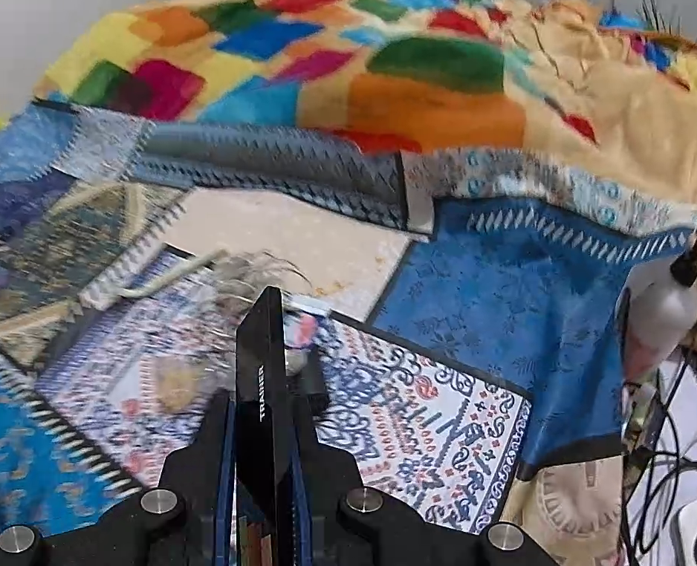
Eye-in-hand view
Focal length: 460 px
Q1. Find the depth of pixel column 600, row 138.
A1. 49.5 centimetres

Q2. How far is pixel column 25, row 125 from where the picture was taken?
A2. 61.8 centimetres

Q3. Depth of pixel column 411, row 8 from the viewer?
A3. 81.1 centimetres

Q4. what depth is pixel column 591, row 27 at
A4. 77.8 centimetres

Q5. Range to pixel column 383, row 374?
A5. 29.4 centimetres

